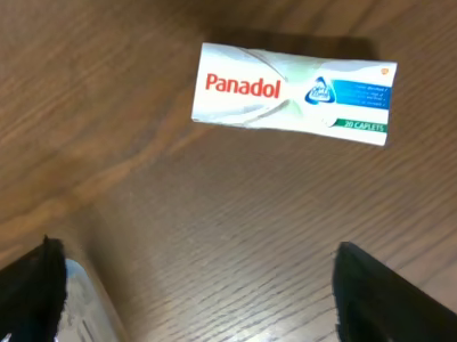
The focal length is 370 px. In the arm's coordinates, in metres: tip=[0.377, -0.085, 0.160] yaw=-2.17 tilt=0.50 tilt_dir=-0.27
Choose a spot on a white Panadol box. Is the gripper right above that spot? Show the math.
White Panadol box: pixel (262, 89)
Going straight down, the gripper lands at: (242, 193)
Offset right in the image: about 0.014 m
Offset up in the image: about 0.069 m
Image right, in the arm's axes = (cos(yaw), sin(yaw)) = (cos(-2.17), sin(-2.17)) = (-0.564, -0.826)
Image up, in the arm's axes = (-sin(yaw), cos(yaw)) = (0.826, -0.564)
Move = offset right * image right + offset up * image up = 0.014 * (-0.564, -0.826) + 0.069 * (0.826, -0.564) = (0.049, -0.050) m
Goal = tip + move = (0.377, -0.085) + (0.049, -0.050) = (0.426, -0.135) m
Distance to move = sqrt(0.049^2 + (-0.050)^2) = 0.070 m
Lined up (within 0.02 m)? 0.070 >= 0.02, so no
